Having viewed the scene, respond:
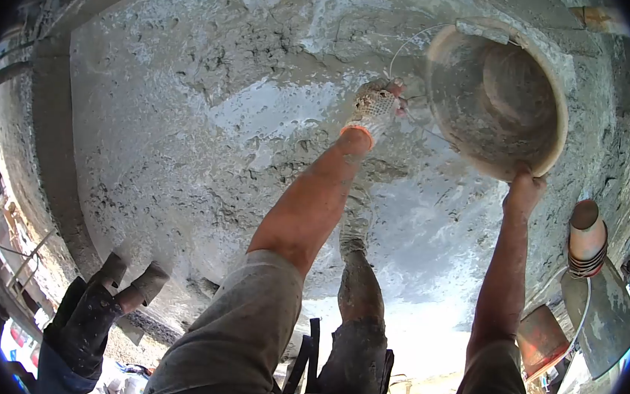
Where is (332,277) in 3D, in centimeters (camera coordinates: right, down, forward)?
(6.6, 30.5, 83.2)

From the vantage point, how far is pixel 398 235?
70.3 cm

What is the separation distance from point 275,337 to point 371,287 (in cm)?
36.7

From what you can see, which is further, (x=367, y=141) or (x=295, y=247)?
(x=367, y=141)

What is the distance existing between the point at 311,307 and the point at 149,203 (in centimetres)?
81.6

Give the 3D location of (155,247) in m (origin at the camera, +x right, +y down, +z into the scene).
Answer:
(-0.677, 0.216, 0.791)

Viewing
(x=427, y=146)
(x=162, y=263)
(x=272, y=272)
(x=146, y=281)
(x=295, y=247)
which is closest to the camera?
(x=272, y=272)

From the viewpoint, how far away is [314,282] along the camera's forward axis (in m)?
0.849

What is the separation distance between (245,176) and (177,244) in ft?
1.425

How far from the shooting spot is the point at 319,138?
0.589m

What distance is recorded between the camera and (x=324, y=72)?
512 millimetres

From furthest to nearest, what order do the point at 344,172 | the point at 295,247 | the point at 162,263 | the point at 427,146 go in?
the point at 162,263, the point at 427,146, the point at 344,172, the point at 295,247

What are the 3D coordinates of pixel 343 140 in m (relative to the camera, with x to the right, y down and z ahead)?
(0.040, -0.078, 0.310)

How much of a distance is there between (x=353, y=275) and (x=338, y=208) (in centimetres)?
31.8

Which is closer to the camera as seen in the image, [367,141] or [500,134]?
[367,141]

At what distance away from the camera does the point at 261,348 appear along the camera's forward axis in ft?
0.484

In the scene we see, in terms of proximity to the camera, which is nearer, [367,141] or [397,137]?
[367,141]

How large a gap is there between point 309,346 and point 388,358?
0.534 feet

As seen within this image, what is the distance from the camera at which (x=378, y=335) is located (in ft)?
1.143

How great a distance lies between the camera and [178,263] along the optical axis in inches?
32.54

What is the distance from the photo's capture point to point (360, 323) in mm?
371

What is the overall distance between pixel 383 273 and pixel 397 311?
0.331 metres

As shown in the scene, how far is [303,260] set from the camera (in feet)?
0.868
